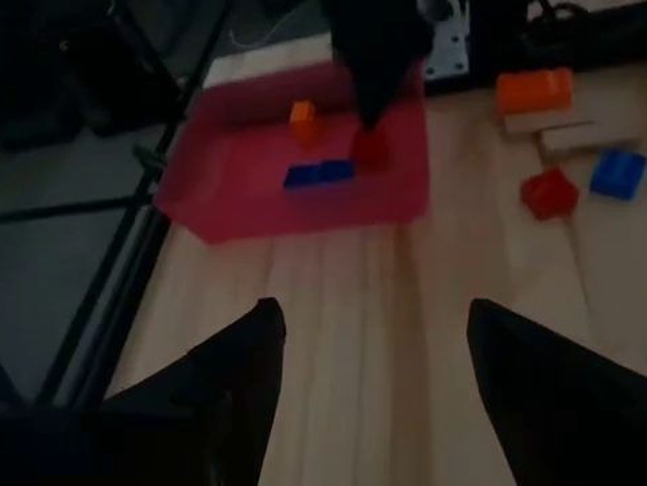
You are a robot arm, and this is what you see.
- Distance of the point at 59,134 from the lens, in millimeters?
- 2473 mm
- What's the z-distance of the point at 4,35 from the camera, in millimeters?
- 2245 mm
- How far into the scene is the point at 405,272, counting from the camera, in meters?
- 0.361 m
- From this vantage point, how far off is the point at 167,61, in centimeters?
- 269.8 cm
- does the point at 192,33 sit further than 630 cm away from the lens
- no
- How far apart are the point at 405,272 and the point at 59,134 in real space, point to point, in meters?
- 2.681 m
